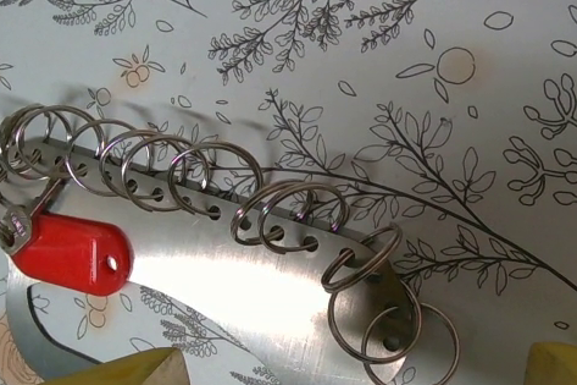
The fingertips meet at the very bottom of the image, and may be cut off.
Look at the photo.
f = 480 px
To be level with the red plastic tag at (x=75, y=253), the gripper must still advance 5.5 centimeters.
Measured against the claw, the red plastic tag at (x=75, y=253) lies left.
